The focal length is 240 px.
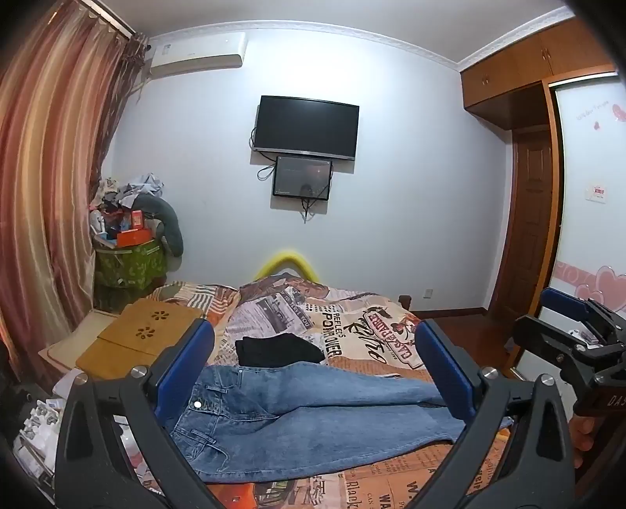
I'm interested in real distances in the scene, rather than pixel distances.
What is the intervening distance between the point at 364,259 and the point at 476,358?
1.251m

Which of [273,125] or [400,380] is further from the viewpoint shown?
[273,125]

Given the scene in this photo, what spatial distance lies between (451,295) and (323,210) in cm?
152.1

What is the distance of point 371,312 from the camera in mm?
920

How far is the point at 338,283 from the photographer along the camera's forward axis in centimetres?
192.2

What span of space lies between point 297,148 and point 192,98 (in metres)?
1.016

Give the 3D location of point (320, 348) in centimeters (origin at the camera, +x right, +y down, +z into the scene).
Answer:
(1.9, 29.3, 69.1)

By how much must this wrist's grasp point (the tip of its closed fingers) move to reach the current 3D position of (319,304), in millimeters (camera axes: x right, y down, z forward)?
(22, 179, 842)

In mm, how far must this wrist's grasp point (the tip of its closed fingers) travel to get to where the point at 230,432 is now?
449

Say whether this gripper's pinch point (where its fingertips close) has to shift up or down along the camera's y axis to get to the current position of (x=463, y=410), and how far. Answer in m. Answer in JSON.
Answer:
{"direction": "down", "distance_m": 0.023}

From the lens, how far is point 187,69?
54.43 inches

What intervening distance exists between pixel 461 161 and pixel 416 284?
4.001ft

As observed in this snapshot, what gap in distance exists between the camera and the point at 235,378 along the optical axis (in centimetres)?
52.2

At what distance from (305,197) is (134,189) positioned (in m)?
1.330

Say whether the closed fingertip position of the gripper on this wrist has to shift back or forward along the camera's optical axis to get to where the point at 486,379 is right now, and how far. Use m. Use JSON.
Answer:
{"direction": "back", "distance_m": 0.070}

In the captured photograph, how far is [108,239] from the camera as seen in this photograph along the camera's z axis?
3.855ft

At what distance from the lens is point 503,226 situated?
1937 mm

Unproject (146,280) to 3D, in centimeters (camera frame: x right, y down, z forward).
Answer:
(-115.2, 19.0, 134.6)

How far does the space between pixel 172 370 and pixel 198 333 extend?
2.6 cm

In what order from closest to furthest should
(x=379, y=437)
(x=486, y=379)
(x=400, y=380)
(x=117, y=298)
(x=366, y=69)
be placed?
(x=486, y=379)
(x=379, y=437)
(x=400, y=380)
(x=117, y=298)
(x=366, y=69)

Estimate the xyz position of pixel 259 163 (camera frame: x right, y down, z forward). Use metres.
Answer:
(-0.401, -0.654, 1.655)

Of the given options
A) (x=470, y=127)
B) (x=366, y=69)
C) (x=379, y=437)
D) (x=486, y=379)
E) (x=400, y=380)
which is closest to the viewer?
(x=486, y=379)

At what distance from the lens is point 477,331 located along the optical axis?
1.804 metres

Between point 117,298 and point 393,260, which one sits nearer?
point 117,298

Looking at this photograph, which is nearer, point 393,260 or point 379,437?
point 379,437

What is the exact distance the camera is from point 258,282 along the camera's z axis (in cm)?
107.1

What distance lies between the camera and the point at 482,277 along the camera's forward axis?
207.8 centimetres
